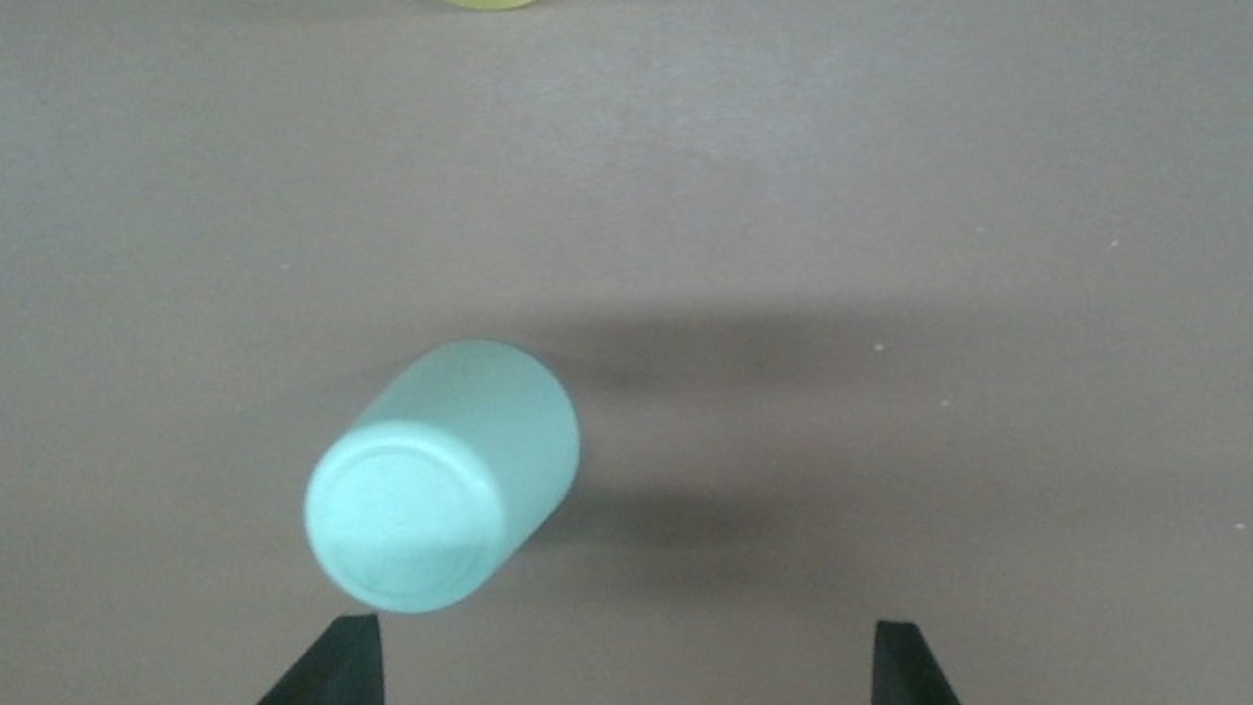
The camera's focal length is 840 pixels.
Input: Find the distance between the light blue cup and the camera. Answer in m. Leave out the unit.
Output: 0.225
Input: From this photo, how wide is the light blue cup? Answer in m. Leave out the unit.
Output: 0.059
